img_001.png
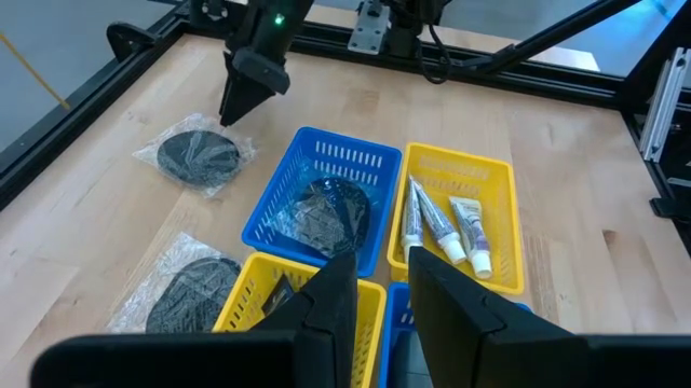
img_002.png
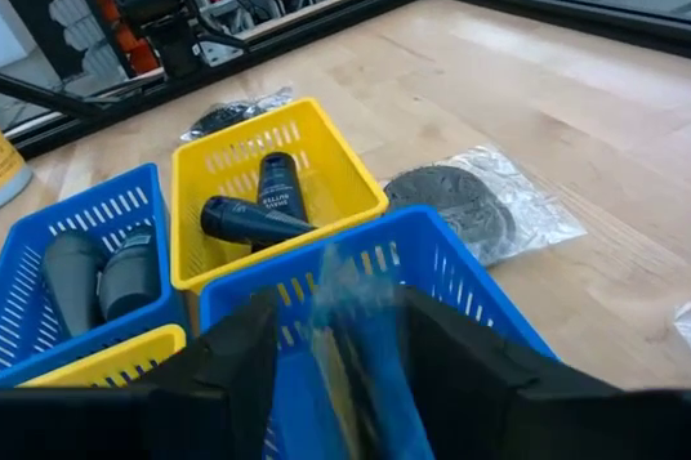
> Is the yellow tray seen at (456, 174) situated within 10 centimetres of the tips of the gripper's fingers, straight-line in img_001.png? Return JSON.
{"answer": false}
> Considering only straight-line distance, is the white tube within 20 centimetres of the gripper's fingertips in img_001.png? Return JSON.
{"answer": false}
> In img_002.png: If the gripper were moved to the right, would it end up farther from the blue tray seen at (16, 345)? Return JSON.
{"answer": true}
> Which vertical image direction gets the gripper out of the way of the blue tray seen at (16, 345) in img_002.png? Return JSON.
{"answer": "up"}
